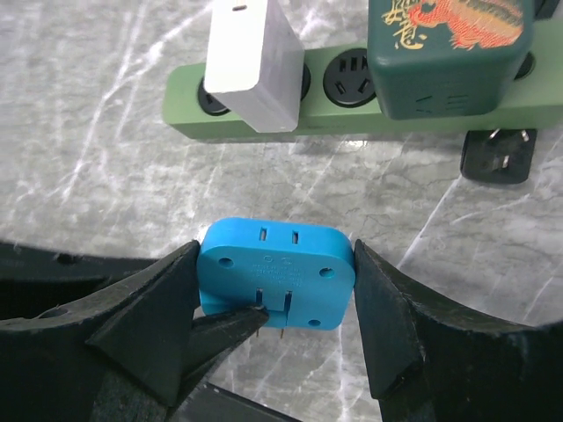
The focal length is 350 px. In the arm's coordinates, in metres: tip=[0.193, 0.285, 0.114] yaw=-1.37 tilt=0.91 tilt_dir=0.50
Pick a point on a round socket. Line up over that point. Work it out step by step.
Round socket: at (347, 81)
Spot straight below the gripper: (275, 252)
Error right in the image ≈ 0.018 m
Error up in the image ≈ 0.091 m
Image right, in the arm's axes = (cos(yaw), sin(yaw)) = (cos(-1.37), sin(-1.37)) = (0.199, -0.980)
Image up, in the arm's axes = (-sin(yaw), cos(yaw)) = (0.980, 0.199)
Move = error right × image right + error up × image up = 0.018 × (0.199, -0.980) + 0.091 × (0.980, 0.199) = (0.093, 0.000) m
Target = tip + move = (0.193, 0.285) + (0.093, 0.000) = (0.286, 0.285) m
Distance to move = √(0.093² + 0.000²) = 0.093 m
Lined up before the move (within 0.02 m)? 0.093 ≥ 0.02, so no
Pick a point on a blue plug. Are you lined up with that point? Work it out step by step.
Blue plug: at (292, 268)
Spot straight below the gripper: (275, 252)
Error right in the image ≈ 0.011 m
Error up in the image ≈ -0.004 m
Image right, in the arm's axes = (cos(yaw), sin(yaw)) = (cos(-1.37), sin(-1.37)) = (0.199, -0.980)
Image up, in the arm's axes = (-sin(yaw), cos(yaw)) = (0.980, 0.199)
Move = error right × image right + error up × image up = 0.011 × (0.199, -0.980) + (-0.004) × (0.980, 0.199) = (-0.002, -0.012) m
Target = tip + move = (0.193, 0.285) + (-0.002, -0.012) = (0.191, 0.273) m
Distance to move = √((-0.002)² + (-0.012)²) = 0.012 m
Lined up (within 0.02 m)? 0.012 < 0.02, so yes
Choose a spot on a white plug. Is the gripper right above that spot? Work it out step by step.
White plug: at (255, 50)
Spot straight below the gripper: (275, 252)
Error right in the image ≈ -0.012 m
Error up in the image ≈ 0.090 m
Image right, in the arm's axes = (cos(yaw), sin(yaw)) = (cos(-1.37), sin(-1.37)) = (0.199, -0.980)
Image up, in the arm's axes = (-sin(yaw), cos(yaw)) = (0.980, 0.199)
Move = error right × image right + error up × image up = -0.012 × (0.199, -0.980) + 0.090 × (0.980, 0.199) = (0.086, 0.030) m
Target = tip + move = (0.193, 0.285) + (0.086, 0.030) = (0.279, 0.315) m
Distance to move = √(0.086² + 0.030²) = 0.091 m
Lined up (within 0.02 m)? 0.091 ≥ 0.02, so no
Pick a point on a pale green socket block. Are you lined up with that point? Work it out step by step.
Pale green socket block: at (532, 105)
Spot straight below the gripper: (275, 252)
Error right in the image ≈ 0.109 m
Error up in the image ≈ 0.069 m
Image right, in the arm's axes = (cos(yaw), sin(yaw)) = (cos(-1.37), sin(-1.37)) = (0.199, -0.980)
Image up, in the arm's axes = (-sin(yaw), cos(yaw)) = (0.980, 0.199)
Move = error right × image right + error up × image up = 0.109 × (0.199, -0.980) + 0.069 × (0.980, 0.199) = (0.089, -0.093) m
Target = tip + move = (0.193, 0.285) + (0.089, -0.093) = (0.282, 0.192) m
Distance to move = √(0.089² + (-0.093)²) = 0.129 m
Lined up (within 0.02 m)? 0.129 ≥ 0.02, so no
